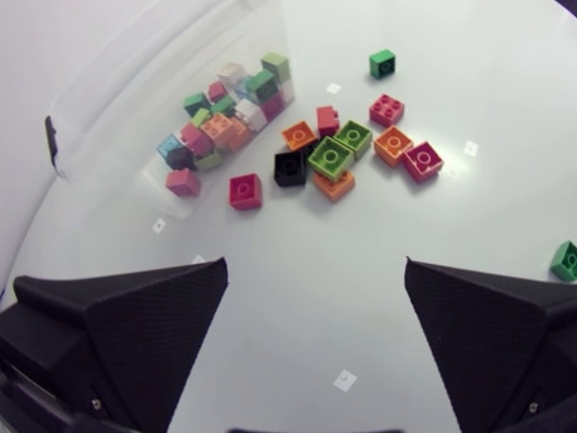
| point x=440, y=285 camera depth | 77 mm |
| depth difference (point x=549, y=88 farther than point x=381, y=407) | 52 mm |
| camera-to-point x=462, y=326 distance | 63 mm |
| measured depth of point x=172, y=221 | 345 mm |
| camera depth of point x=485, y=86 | 297 mm |
